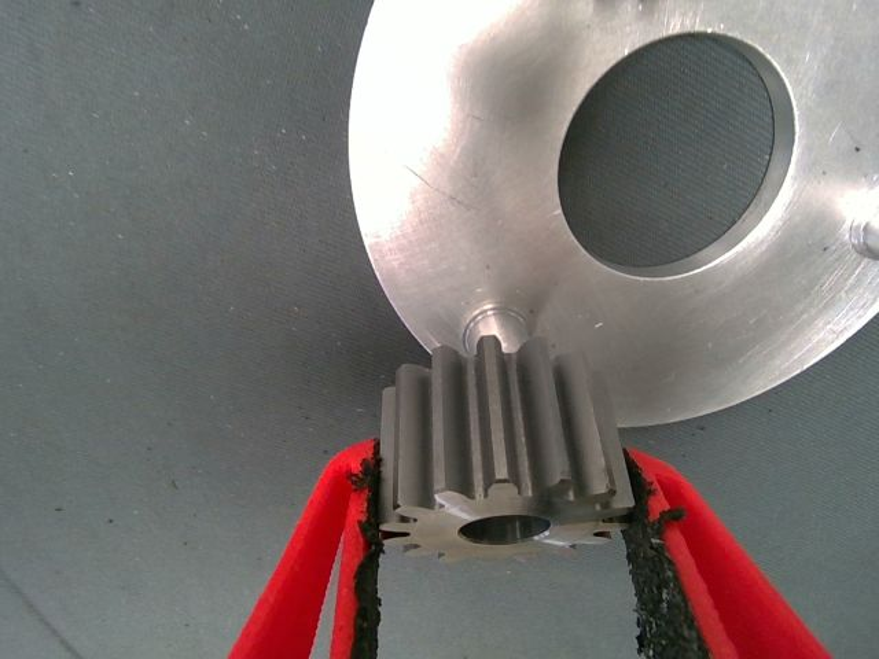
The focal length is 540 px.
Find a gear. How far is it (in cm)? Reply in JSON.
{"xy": [504, 466], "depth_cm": 7.6}
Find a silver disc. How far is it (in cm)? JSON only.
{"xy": [469, 95], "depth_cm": 10.4}
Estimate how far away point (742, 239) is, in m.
0.12
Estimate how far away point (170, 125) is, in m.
0.11
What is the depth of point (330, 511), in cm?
7.7
